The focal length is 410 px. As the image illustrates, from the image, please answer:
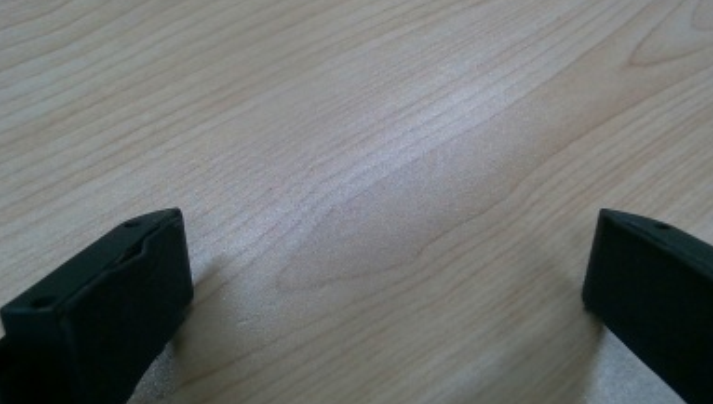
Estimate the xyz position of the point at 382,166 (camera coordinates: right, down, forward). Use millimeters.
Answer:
(7, -10, 112)

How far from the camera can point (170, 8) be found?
0.138 metres

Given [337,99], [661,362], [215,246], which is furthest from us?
[337,99]

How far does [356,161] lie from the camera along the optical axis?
0.369 feet

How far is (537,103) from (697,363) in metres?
0.081

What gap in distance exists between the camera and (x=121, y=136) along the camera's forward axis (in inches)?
4.49

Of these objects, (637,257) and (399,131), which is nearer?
(637,257)

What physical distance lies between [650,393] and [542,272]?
0.033m

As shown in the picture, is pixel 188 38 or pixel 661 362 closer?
pixel 661 362

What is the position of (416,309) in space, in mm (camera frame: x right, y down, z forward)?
(14, 25, 96)

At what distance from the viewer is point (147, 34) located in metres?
0.132

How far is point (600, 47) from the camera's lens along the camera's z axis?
0.134 meters

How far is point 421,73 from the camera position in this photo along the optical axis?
127mm

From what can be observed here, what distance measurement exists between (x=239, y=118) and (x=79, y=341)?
0.077 m

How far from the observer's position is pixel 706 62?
0.132 meters

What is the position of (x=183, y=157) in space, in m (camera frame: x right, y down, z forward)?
(-0.048, -0.013, 0.111)

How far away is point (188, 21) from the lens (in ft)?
0.443

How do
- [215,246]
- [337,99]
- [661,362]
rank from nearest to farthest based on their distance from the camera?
[661,362]
[215,246]
[337,99]

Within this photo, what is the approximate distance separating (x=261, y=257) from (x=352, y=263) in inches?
0.89

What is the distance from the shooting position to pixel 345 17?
0.137 m

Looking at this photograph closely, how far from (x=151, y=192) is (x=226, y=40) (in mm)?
58

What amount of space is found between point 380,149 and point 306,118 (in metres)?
0.024
